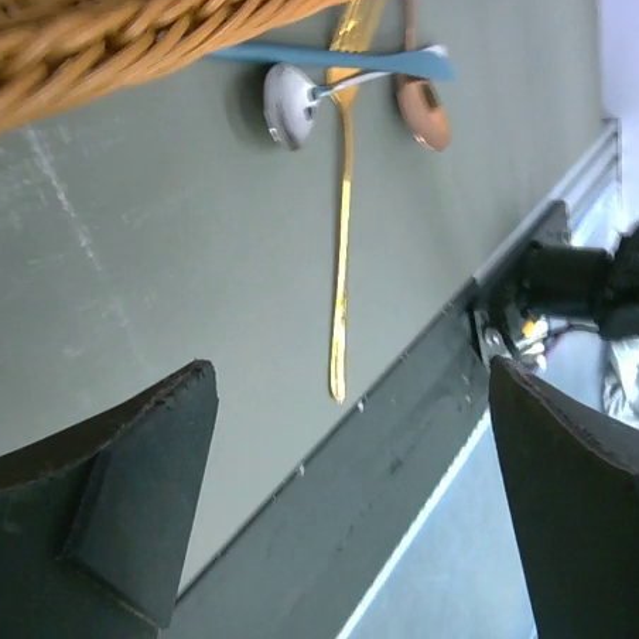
Someone sees this photo directly on a screen. Which half, right or left, should they look at to find the part of the wicker tray near 2,44?
left

Would the copper spoon near 421,109 appear on the right or left if this photo were shown mirrored?
left

